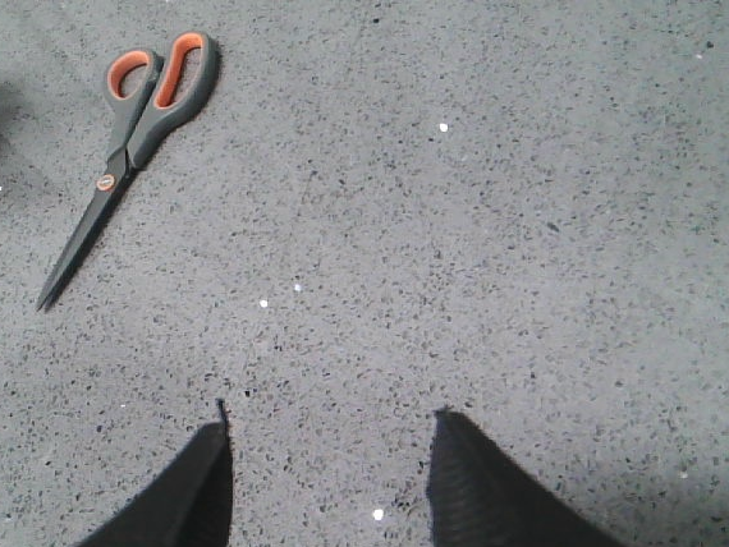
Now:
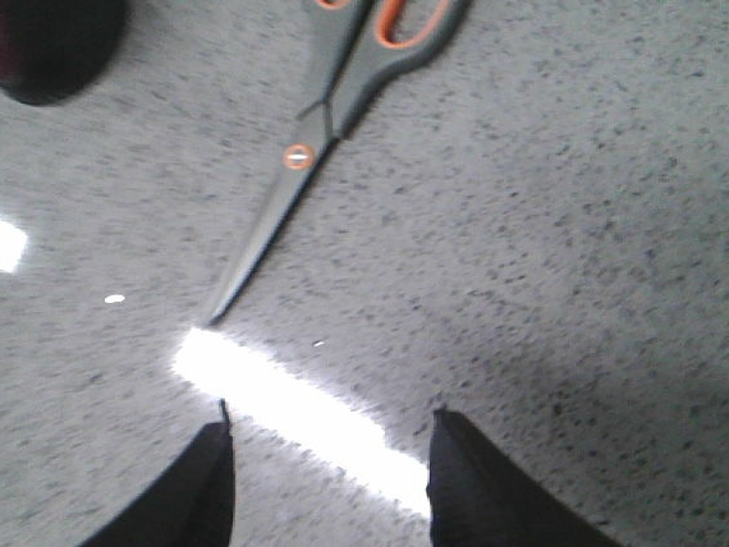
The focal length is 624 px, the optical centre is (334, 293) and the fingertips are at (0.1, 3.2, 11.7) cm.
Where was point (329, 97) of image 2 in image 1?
[126, 145]
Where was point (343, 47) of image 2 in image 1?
[134, 117]
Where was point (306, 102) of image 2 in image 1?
[112, 151]
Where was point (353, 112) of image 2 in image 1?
[143, 150]
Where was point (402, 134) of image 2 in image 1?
[179, 159]
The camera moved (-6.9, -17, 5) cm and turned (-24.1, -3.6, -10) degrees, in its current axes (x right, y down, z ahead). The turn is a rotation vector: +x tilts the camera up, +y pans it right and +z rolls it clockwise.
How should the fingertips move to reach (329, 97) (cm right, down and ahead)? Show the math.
Same point in image 1: (126, 145)
Lens distortion: small
Corrected for the turn = (126, 145) rotated by (24.1, 3.6, 10) degrees = (187, -219)
Shift in y = -219 - 97 = -316 px
Pixels from centre = -219 - 293 = -512 px
Depth = (focal length × move down - pixels from centre × move ahead) / shift = (624 × (-17) - (-512) × 5) / (-316) = (-10608 - (-2560)) / (-316) = -8048 / (-316) = 25.5 cm
Right of the camera = (x - centre x) × depth / focal length = (329 - 334) × 25.5 / 624 = -0.2 cm
Down from the camera = (y - centre y) × depth / focal length = (97 - 293) × 25.5 / 624 = -8.0 cm
From the fingertips = (right, down, depth) - fingertips = (-0.2, -8.0, 25.5) - (0.1, 3.2, 11.7) = (-0.3, -11.2, 13.8) cm
Between the fingers? no
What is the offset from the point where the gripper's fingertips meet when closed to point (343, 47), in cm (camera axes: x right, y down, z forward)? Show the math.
Same point in image 1: (134, 117)
Lens distortion: small
Corrected for the turn = (134, 117) rotated by (24.1, 3.6, 10) degrees = (198, -260)
Shift in y = -260 - 47 = -307 px
Pixels from centre = -260 - 293 = -553 px
Depth = (focal length × move down - pixels from centre × move ahead) / shift = (624 × (-17) - (-553) × 5) / (-307) = (-10608 - (-2765)) / (-307) = -7843 / (-307) = 25.5 cm
Right of the camera = (x - centre x) × depth / focal length = (343 - 334) × 25.5 / 624 = 0.4 cm
Down from the camera = (y - centre y) × depth / focal length = (47 - 293) × 25.5 / 624 = -10.1 cm
From the fingertips = (right, down, depth) - fingertips = (0.4, -10.1, 25.5) - (0.1, 3.2, 11.7) = (0.3, -13.3, 13.8) cm
Between the fingers? no
